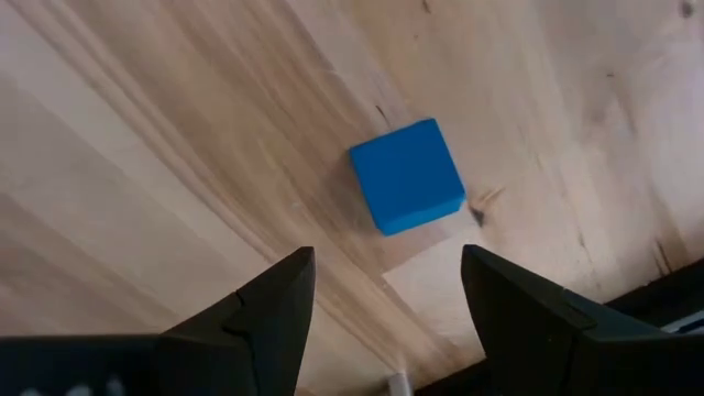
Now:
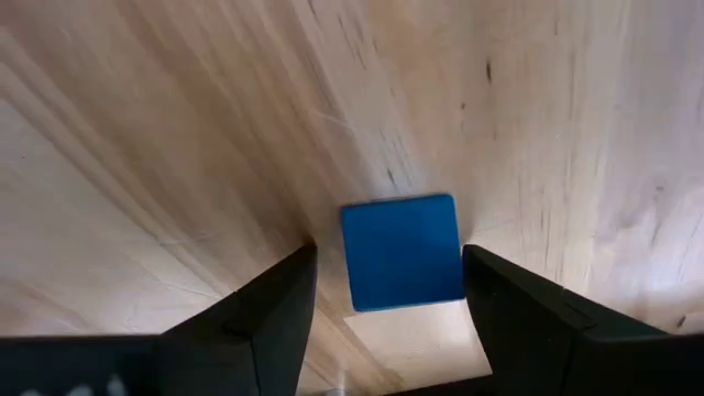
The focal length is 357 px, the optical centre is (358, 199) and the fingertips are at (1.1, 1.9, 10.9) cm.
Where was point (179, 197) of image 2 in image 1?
[227, 164]
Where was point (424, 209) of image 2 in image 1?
[414, 136]
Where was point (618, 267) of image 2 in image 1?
[614, 168]
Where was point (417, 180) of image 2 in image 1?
[401, 111]
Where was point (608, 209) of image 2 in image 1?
[575, 109]
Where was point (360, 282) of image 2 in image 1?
[381, 211]
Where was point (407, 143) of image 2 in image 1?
[384, 78]
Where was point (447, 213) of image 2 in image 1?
[434, 136]
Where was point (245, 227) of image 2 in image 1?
[279, 183]
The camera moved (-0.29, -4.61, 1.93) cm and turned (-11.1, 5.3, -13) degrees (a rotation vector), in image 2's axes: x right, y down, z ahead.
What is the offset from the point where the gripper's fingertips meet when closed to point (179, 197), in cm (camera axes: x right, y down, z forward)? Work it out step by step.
Same point in image 1: (227, 164)
Lens distortion: small
With the camera's turn undone = (227, 164) rotated by (11.1, -5.3, 13) degrees = (201, 54)
Disparity in y = 54 − 197 = -143 px
Pixels from centre = 54 − 199 = -145 px
Depth = (focal length × move down − pixels from centre × move ahead) ÷ disparity = (357 × (-4.61) − (-145) × 1.93) ÷ (-143) = (-1645.77 − (-279.85)) ÷ (-143) = -1365.92 ÷ (-143) = 9.6 cm
Right of the camera = (x − centre x) × depth ÷ focal length = (179 − 358) × 9.6 ÷ 357 = -4.8 cm
Down from the camera = (y − centre y) × depth ÷ focal length = (197 − 199) × 9.6 ÷ 357 = -0.1 cm
Offset = (right, down, depth) − fingertips = (-4.8, -0.1, 9.6) − (1.1, 1.9, 10.9) = (-5.9, -2.0, -1.3) cm
Between the fingers? no
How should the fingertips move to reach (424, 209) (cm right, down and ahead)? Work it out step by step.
Same point in image 1: (414, 136)
Lens distortion: small
With the camera's turn undone = (414, 136) rotated by (11.1, -5.3, 13) degrees = (404, 74)
Disparity in y = 74 − 209 = -135 px
Pixels from centre = 74 − 199 = -125 px
Depth = (focal length × move down − pixels from centre × move ahead) ÷ disparity = (357 × (-4.61) − (-125) × 1.93) ÷ (-135) = (-1645.77 − (-241.25)) ÷ (-135) = -1404.52 ÷ (-135) = 10.4 cm
Right of the camera = (x − centre x) × depth ÷ focal length = (424 − 358) × 10.4 ÷ 357 = 1.9 cm
Down from the camera = (y − centre y) × depth ÷ focal length = (209 − 199) × 10.4 ÷ 357 = 0.3 cm
Offset = (right, down, depth) − fingertips = (1.9, 0.3, 10.4) − (1.1, 1.9, 10.9) = (0.8, -1.6, -0.5) cm
Between the fingers? maybe
